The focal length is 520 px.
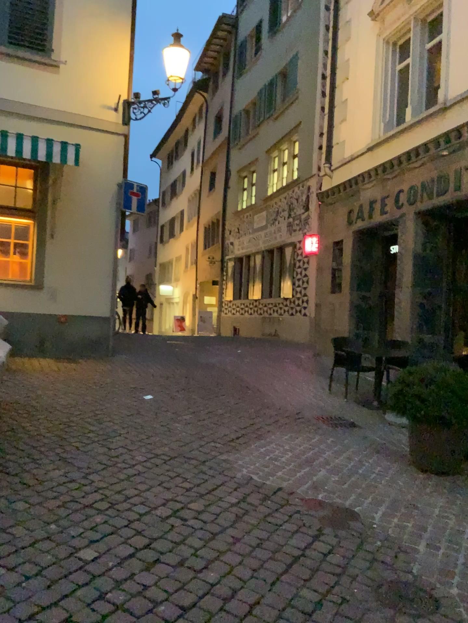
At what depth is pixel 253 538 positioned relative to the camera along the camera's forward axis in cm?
288

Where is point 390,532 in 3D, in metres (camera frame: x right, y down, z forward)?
(0.94, 1.38, 3.11)

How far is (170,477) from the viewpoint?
3.62m

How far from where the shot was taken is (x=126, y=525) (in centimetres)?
285

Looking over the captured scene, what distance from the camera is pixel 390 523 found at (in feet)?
10.6

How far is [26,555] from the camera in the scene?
2453 mm

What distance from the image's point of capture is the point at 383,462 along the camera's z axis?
442 cm

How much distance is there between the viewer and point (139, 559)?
254 centimetres

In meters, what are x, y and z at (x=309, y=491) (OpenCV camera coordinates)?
(0.54, 1.31, 3.63)

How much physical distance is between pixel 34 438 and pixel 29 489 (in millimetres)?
997

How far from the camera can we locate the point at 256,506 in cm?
330

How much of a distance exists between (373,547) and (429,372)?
1.90 m

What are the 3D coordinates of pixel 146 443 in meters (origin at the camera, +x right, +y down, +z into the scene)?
(-0.72, 1.15, 4.30)

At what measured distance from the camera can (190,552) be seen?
2.66 m
